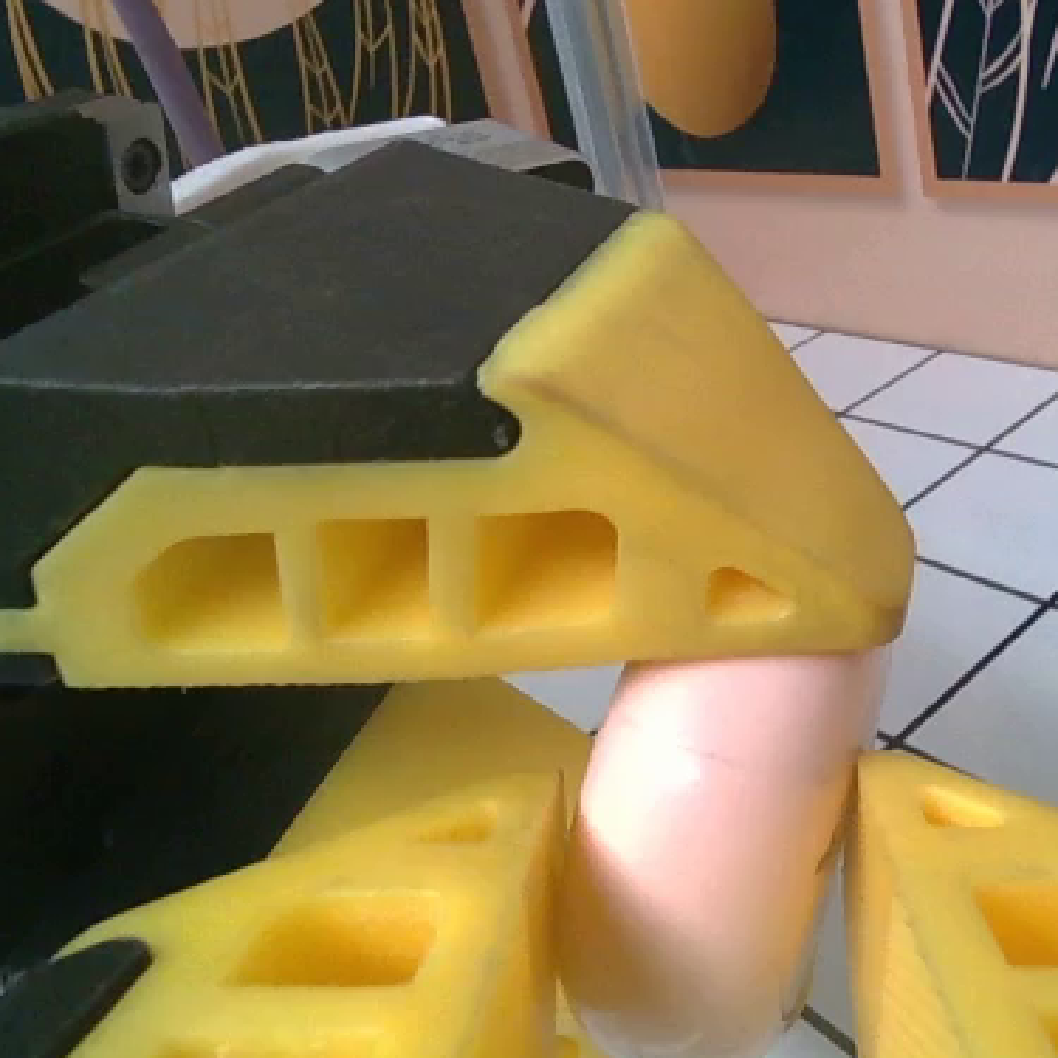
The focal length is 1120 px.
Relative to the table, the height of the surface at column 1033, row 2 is 20.6 cm.
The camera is 28.2 cm above the table.
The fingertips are 21.4 cm off the table.
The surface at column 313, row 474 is 25.4 cm above the table.
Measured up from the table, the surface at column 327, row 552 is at 24.8 cm.
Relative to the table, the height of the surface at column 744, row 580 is 23.7 cm.
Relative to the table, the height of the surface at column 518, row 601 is 24.0 cm.
